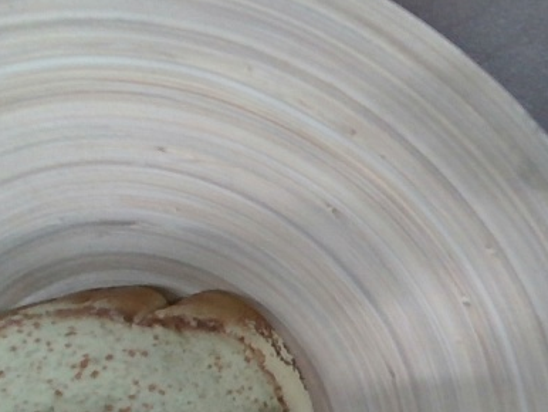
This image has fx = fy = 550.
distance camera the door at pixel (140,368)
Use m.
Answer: no door visible
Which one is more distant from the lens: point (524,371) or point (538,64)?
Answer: point (538,64)
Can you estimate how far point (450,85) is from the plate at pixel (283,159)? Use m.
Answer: 0.04 m
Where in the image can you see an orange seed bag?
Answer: not found
